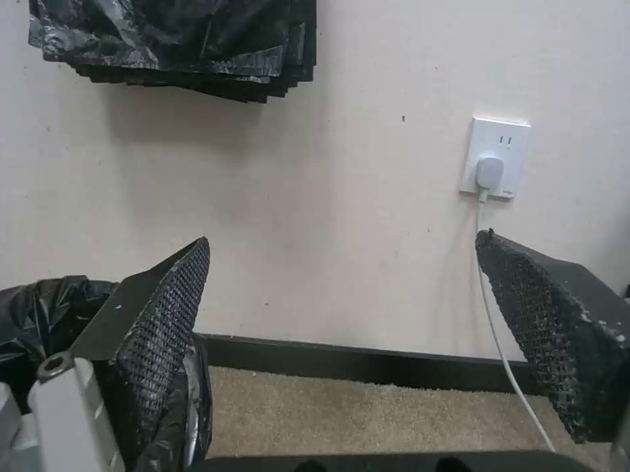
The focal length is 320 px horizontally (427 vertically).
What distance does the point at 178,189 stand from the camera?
20.95 inches

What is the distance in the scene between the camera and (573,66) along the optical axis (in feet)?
1.47

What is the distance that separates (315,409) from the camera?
572 millimetres

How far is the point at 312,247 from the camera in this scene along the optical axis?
553 mm

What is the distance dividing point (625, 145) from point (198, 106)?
2.140ft

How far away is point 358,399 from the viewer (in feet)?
1.94

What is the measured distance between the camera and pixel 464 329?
590mm

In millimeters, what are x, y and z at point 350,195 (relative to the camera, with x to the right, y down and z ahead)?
(58, -50, 522)

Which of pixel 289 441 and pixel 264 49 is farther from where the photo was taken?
pixel 289 441

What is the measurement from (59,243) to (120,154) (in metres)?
0.19

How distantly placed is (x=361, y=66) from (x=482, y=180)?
0.23 metres

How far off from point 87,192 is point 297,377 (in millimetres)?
446

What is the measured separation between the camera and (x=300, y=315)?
59.3cm

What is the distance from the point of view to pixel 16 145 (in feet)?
1.70

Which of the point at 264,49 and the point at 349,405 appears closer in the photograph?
the point at 264,49

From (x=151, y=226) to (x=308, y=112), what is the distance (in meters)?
0.31

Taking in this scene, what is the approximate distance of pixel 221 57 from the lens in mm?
377

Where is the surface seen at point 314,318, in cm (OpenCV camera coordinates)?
(-0.2, 11.5, 59.4)

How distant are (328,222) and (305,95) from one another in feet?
0.51

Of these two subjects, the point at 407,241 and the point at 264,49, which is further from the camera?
the point at 407,241

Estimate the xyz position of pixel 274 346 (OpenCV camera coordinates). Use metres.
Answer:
(-0.078, 0.157, 0.605)
